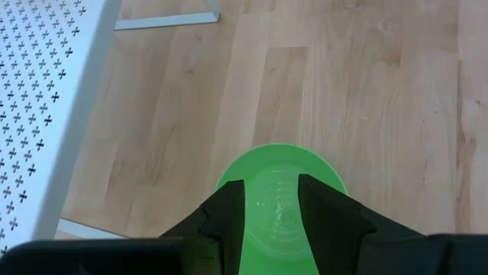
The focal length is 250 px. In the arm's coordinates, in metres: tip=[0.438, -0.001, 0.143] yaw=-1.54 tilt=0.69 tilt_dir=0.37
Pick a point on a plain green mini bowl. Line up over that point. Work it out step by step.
Plain green mini bowl: at (280, 190)
Spot straight below the gripper: (297, 201)
Gap right in the image ≈ -0.016 m
Gap up in the image ≈ 0.009 m
Image right, in the arm's axes = (cos(yaw), sin(yaw)) = (cos(-1.54), sin(-1.54)) = (0.031, -1.000)
Image up, in the arm's axes = (-sin(yaw), cos(yaw)) = (1.000, 0.031)
Move = gap right · image right + gap up · image up = -0.016 · (0.031, -1.000) + 0.009 · (1.000, 0.031) = (0.009, 0.016) m
Target = tip + move = (0.438, -0.001) + (0.009, 0.016) = (0.447, 0.015) m
Length of the move = √(0.009² + 0.016²) = 0.018 m
Already lined up (within 0.02 m)? 0.018 < 0.02, so yes
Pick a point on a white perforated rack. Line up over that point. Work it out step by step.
White perforated rack: at (46, 99)
Spot straight below the gripper: (297, 201)
Gap right in the image ≈ -0.148 m
Gap up in the image ≈ 0.060 m
Image right, in the arm's axes = (cos(yaw), sin(yaw)) = (cos(-1.54), sin(-1.54)) = (0.031, -1.000)
Image up, in the arm's axes = (-sin(yaw), cos(yaw)) = (1.000, 0.031)
Move = gap right · image right + gap up · image up = -0.148 · (0.031, -1.000) + 0.060 · (1.000, 0.031) = (0.055, 0.150) m
Target = tip + move = (0.438, -0.001) + (0.055, 0.150) = (0.493, 0.149) m
Length of the move = √(0.055² + 0.150²) = 0.160 m
Already lined up (within 0.02 m)? 0.160 ≥ 0.02, so no
